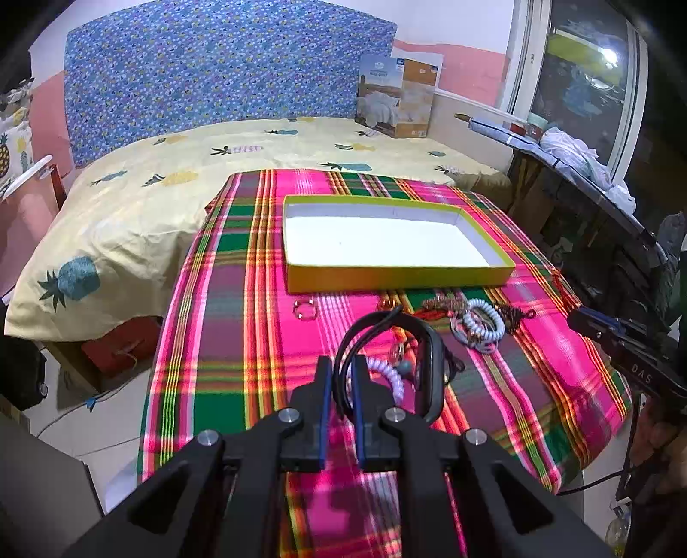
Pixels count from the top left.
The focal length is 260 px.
Query: Depth to the point at (202, 370), please.
A. 6 centimeters
B. 17 centimeters
C. 4 centimeters
D. 10 centimeters
Result: B.
Query: Which has the larger depth value, the point at (500, 378) or the point at (165, 404)?
A. the point at (165, 404)
B. the point at (500, 378)
Result: B.
Query: Give me the range from the camera to the point at (222, 113).
A. 104 centimeters
B. 189 centimeters
Result: A.
